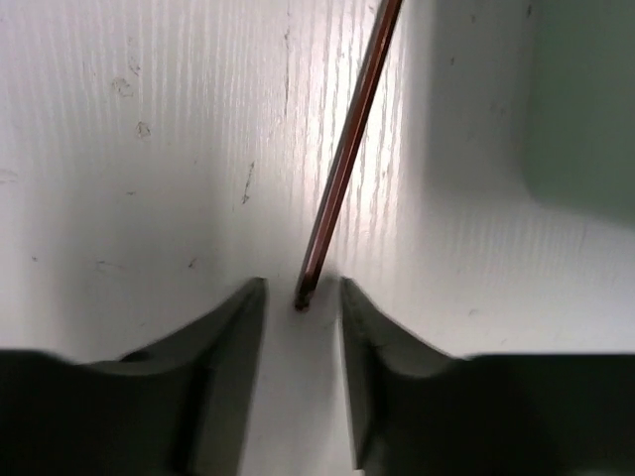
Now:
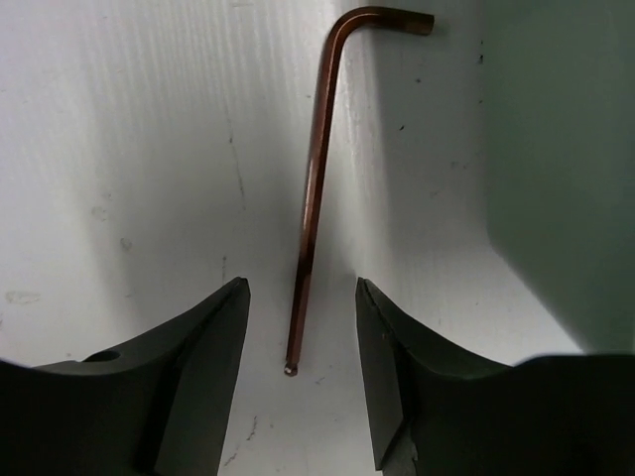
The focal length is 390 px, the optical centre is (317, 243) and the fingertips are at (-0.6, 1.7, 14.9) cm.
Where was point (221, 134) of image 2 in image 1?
[279, 25]
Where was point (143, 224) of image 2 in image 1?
[169, 109]
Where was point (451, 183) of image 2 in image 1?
[490, 127]
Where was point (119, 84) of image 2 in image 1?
out of view
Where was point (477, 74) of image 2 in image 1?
[524, 26]
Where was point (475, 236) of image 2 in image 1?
[510, 184]
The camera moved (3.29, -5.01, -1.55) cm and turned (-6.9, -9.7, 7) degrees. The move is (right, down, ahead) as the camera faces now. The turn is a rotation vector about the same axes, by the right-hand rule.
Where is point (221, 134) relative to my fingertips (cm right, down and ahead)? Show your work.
Same point in image 1: (279, 25)
Lens distortion: small
Without the rotation = (279, 25) rotated by (6.9, 9.7, -7) degrees = (314, -36)
Parallax in y = -36 − 134 = -170 px
Pixels from centre = -36 − 243 = -279 px
Depth = (focal length × move down − pixels from centre × move ahead) ÷ parallax = (390 × (-5.01) − (-279) × (-1.55)) ÷ (-170) = (-1953.9 − 432.45) ÷ (-170) = -2386.35 ÷ (-170) = 14.0 cm
Right of the camera = (x − centre x) × depth ÷ focal length = (221 − 317) × 14.0 ÷ 390 = -3.4 cm
Down from the camera = (y − centre y) × depth ÷ focal length = (134 − 243) × 14.0 ÷ 390 = -3.9 cm
From the fingertips = (right, down, depth) − fingertips = (-3.4, -3.9, 14.0) − (-0.6, 1.7, 14.9) = (-2.8, -5.6, -0.9) cm
Would the fingertips close on that exact spot? no
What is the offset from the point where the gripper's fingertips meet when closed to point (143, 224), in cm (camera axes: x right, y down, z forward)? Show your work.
Same point in image 1: (169, 109)
Lens distortion: small
Without the rotation = (169, 109) rotated by (6.9, 9.7, -7) degrees = (218, 78)
Parallax in y = 78 − 224 = -146 px
Pixels from centre = 78 − 243 = -165 px
Depth = (focal length × move down − pixels from centre × move ahead) ÷ parallax = (390 × (-5.01) − (-165) × (-1.55)) ÷ (-146) = (-1953.9 − 255.75) ÷ (-146) = -2209.65 ÷ (-146) = 15.1 cm
Right of the camera = (x − centre x) × depth ÷ focal length = (143 − 317) × 15.1 ÷ 390 = -6.7 cm
Down from the camera = (y − centre y) × depth ÷ focal length = (224 − 243) × 15.1 ÷ 390 = -0.7 cm
From the fingertips = (right, down, depth) − fingertips = (-6.7, -0.7, 15.1) − (-0.6, 1.7, 14.9) = (-6.1, -2.4, 0.2) cm
Would the fingertips close on that exact spot? no
